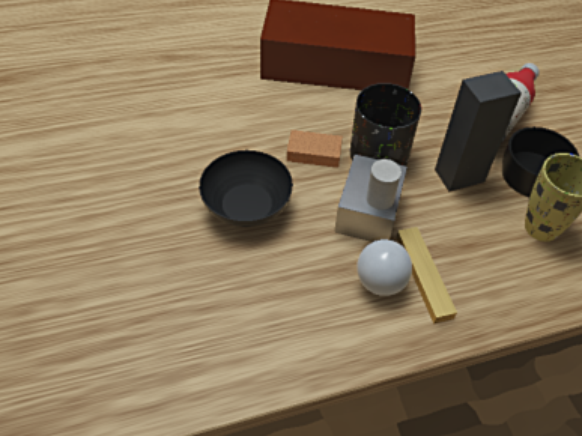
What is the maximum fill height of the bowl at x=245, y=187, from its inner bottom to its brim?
4 centimeters
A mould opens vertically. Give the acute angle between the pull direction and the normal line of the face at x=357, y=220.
89 deg
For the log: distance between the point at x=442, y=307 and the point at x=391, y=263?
9 centimeters
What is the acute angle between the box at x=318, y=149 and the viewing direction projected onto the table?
84 deg
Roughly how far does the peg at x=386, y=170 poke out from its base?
5 centimeters
